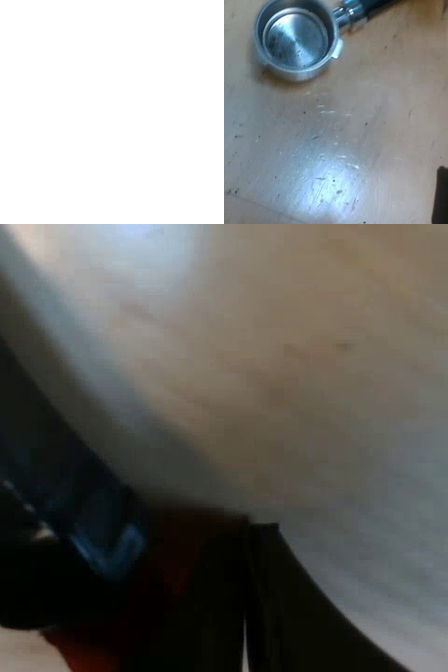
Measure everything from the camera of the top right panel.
Please give distance of the surface at (282, 196) from the surface at (359, 132). In inches, please. 2.9 inches
Quick one: depth of the metal holder at pixel (296, 35) in inches? 11.4 inches
Out of the surface at (252, 7) and the surface at (248, 216), which one is the farther away? The surface at (252, 7)
Tell me if the table at pixel (345, 143) is nearer to the camera than 30 inches. Return a boolean. True
distance camera the surface at (371, 67)
In inches, please. 11.9 inches
Please determine how far apart the metal holder at pixel (296, 35) and the table at pixel (345, 143) are. In inches, please. 3.6 inches
